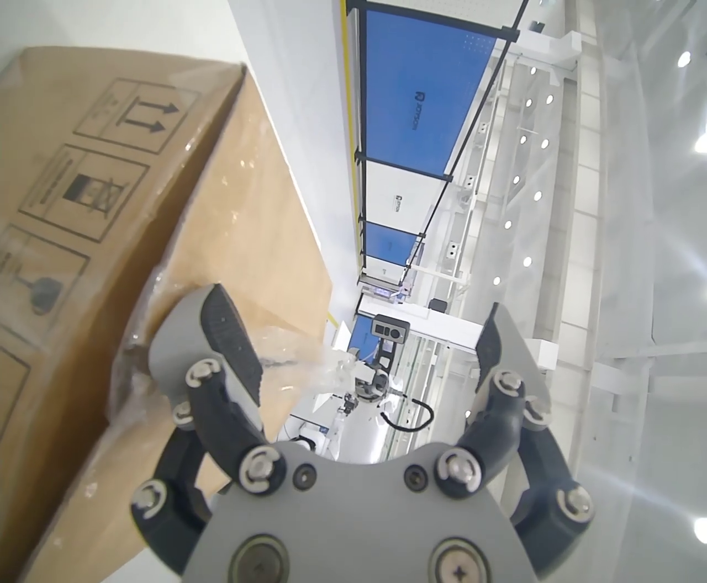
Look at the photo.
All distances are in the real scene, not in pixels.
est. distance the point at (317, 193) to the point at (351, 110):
0.87m
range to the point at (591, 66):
5.32m
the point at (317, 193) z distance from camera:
2.44m
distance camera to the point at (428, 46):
1.85m
